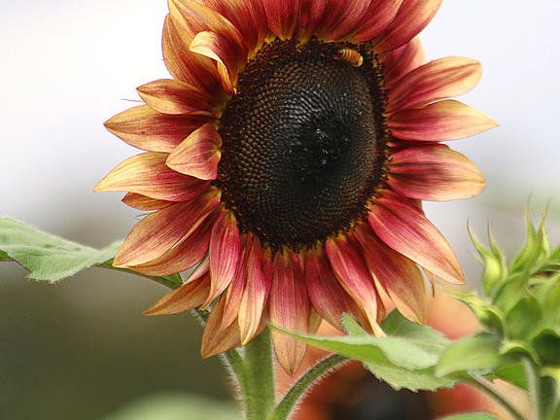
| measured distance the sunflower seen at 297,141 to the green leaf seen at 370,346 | 9.9 cm |
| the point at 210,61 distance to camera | 44.0 cm |
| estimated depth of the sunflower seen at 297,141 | 46.3 cm |
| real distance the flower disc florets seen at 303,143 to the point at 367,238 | 4.1 cm |
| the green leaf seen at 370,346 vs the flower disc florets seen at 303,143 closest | the green leaf |
